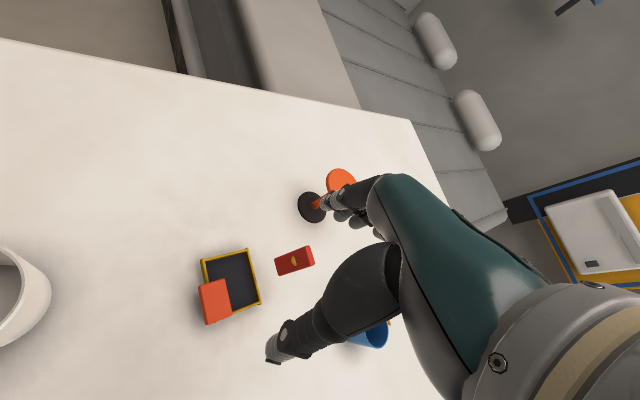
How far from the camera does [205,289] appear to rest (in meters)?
0.334

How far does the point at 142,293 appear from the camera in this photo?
0.319 m

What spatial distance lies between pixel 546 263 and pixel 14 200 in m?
2.847

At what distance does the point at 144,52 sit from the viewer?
1.311 m

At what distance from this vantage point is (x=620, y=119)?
165.4 centimetres

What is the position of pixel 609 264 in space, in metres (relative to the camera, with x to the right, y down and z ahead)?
(1.847, 0.412, 1.578)

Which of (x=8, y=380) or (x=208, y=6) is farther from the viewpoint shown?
(x=208, y=6)

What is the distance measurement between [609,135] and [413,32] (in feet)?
5.061

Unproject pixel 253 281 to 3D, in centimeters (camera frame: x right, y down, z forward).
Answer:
(-10.6, 13.0, 39.3)

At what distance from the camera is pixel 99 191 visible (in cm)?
33.2

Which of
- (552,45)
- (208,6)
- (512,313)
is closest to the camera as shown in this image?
(512,313)

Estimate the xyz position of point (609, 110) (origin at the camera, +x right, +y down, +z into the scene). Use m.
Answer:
(1.975, -0.610, 1.686)

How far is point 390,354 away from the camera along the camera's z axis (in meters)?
0.509

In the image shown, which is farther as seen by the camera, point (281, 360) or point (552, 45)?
point (552, 45)

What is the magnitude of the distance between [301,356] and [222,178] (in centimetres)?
36.7

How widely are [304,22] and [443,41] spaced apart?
4.375 feet

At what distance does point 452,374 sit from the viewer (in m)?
0.064

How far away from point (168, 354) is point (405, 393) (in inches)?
17.67

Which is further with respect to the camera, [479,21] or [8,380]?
[479,21]

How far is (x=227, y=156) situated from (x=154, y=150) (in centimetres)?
11.4

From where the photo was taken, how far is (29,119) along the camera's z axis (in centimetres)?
31.8

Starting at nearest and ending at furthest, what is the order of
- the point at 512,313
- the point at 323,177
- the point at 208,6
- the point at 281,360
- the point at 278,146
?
the point at 512,313 < the point at 281,360 < the point at 278,146 < the point at 323,177 < the point at 208,6

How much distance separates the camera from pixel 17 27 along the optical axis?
3.372 ft
